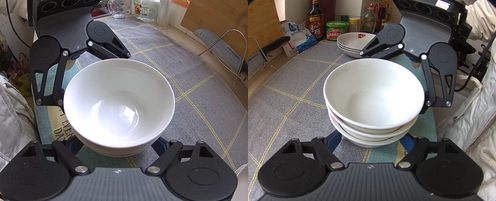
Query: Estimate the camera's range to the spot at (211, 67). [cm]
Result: 28
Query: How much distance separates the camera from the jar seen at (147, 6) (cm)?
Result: 37
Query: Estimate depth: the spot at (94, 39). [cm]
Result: 16
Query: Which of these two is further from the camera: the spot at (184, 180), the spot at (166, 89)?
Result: spot at (166, 89)
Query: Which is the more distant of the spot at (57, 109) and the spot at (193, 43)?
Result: spot at (193, 43)
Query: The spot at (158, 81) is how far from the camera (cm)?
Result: 13
